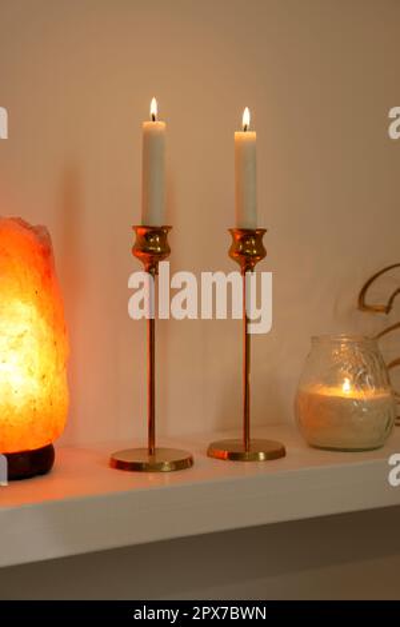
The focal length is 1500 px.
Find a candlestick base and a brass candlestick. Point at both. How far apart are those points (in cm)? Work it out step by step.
Candlestick base: at (151, 460), depth ≈ 137.5 cm
Brass candlestick: at (151, 454), depth ≈ 139.8 cm
Offset across the image ≈ 0.4 cm
Depth offset = 139.8 - 137.5 = 2.3 cm
Straight-line distance = √(offset across the image² + depth offset²) = √(0.4² + 2.3²) = 2.3 cm
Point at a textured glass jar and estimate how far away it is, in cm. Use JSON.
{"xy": [344, 395], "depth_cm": 145.6}
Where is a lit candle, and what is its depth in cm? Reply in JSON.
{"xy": [154, 171], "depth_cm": 137.9}
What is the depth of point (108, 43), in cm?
146.8
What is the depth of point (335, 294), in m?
1.64
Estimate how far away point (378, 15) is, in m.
1.65
